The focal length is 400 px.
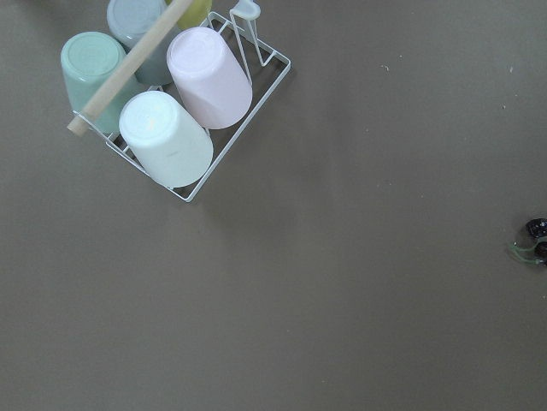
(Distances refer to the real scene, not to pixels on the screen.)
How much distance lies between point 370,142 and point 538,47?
264mm

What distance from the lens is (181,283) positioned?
480 mm

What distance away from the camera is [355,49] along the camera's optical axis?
530mm

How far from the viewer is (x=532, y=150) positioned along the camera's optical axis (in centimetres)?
50.2

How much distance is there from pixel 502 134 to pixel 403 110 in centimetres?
12.8

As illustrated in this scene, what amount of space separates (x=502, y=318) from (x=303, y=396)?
251mm

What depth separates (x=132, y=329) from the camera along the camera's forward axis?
0.471m

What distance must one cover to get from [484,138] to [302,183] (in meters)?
0.238

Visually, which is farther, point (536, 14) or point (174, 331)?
point (536, 14)

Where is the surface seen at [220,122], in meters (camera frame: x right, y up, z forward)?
(-0.055, 0.090, 0.415)

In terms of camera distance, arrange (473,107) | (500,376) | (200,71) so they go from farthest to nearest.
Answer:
(473,107)
(500,376)
(200,71)

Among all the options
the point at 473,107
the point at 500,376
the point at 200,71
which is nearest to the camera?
the point at 200,71

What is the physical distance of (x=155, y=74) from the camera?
0.425m

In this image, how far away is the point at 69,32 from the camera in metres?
0.541

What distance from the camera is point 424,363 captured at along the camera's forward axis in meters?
0.460

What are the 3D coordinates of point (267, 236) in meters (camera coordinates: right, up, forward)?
(-0.008, -0.035, 0.488)

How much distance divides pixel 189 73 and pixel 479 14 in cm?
42.2

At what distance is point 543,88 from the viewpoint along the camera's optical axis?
0.516 metres

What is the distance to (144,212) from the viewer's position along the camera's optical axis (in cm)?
49.6

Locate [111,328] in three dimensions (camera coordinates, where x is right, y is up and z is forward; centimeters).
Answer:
(-19.3, -14.3, 47.2)

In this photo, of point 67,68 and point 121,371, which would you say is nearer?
point 67,68

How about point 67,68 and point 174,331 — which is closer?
point 67,68

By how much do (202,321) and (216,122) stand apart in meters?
0.232
